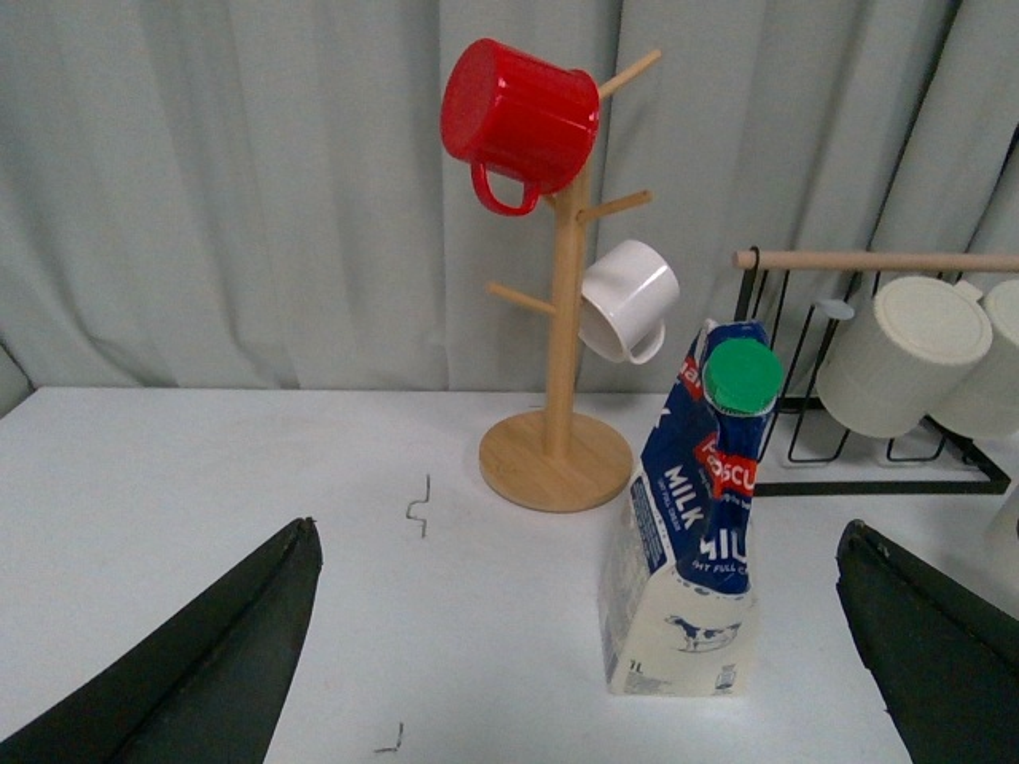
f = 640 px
Q: If a ripple spread out evenly in all directions from the camera, which object would it pass first, the wooden mug tree or the green cap at (744, 370)?
A: the green cap
Q: If an opening were sized for the white cup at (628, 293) but the green cap at (744, 370) needed to pass through, would it be too narrow or too wide?
A: too wide
Q: Which has fewer pixel columns between it and the image's left edge: the wooden mug tree or the green cap at (744, 370)?
A: the wooden mug tree
Q: A speaker who always confuses left and right asks for 'the left one' of the wooden disc and the green cap at (744, 370) in this picture. Which do they actually want, the green cap at (744, 370) or the wooden disc?
A: the green cap
Q: From one position equally far from both, which of the green cap at (744, 370) or the white cup would only fit entirely in the frame at a wider zoom?
A: the white cup
